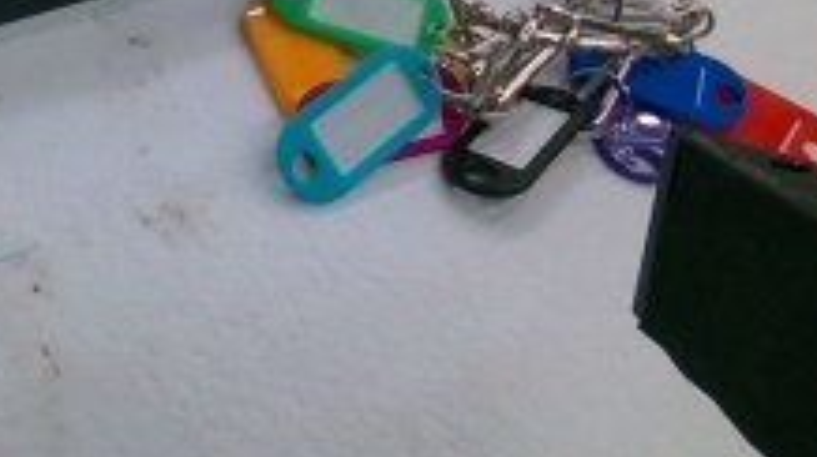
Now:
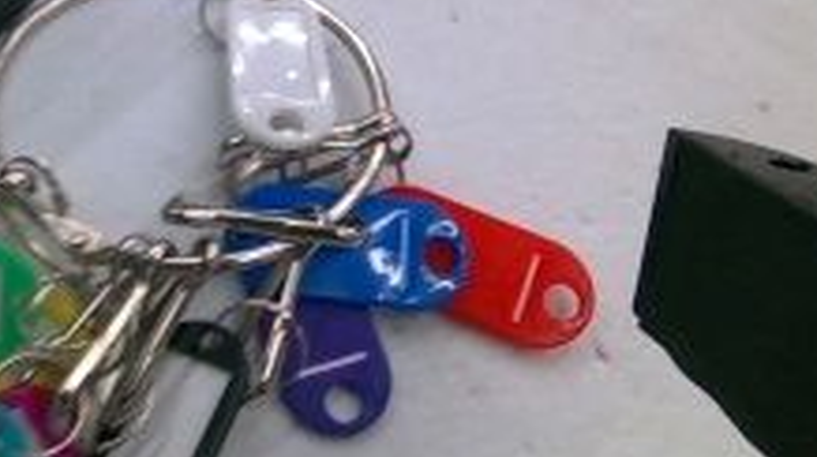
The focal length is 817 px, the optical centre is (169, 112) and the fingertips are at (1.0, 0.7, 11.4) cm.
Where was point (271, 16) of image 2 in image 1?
out of view
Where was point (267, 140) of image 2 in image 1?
out of view
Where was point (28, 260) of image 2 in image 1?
[445, 3]
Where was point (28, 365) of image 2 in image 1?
[444, 57]
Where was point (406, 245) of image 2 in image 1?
[702, 85]
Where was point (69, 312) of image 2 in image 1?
[460, 47]
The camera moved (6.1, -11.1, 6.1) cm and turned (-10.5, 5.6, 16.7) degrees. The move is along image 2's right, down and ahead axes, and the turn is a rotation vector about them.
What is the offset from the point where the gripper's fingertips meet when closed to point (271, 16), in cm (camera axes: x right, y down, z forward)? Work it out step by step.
Same point in image 1: out of view, so can't triangulate
Estimated depth ≈ 18.6 cm
Right of the camera = (x − centre x) × depth / focal length = (271 − 169) × 18.6 / 817 = 2.3 cm
Down from the camera = (y − centre y) × depth / focal length = (16 − 112) × 18.6 / 817 = -2.2 cm
Offset = (right, down, depth) − fingertips = (2.3, -2.2, 18.6) − (1.0, 0.7, 11.4) = (1.3, -2.9, 7.2) cm
Would closing now pinch that exact spot? no
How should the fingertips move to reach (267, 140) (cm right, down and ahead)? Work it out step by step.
Same point in image 1: out of view, so can't triangulate
Estimated depth ≈ 16.2 cm
Right of the camera = (x − centre x) × depth / focal length = (267 − 169) × 16.2 / 817 = 1.9 cm
Down from the camera = (y − centre y) × depth / focal length = (140 − 112) × 16.2 / 817 = 0.6 cm
Offset = (right, down, depth) − fingertips = (1.9, 0.6, 16.2) − (1.0, 0.7, 11.4) = (0.9, -0.1, 4.8) cm
Would closing now pinch that exact spot? no
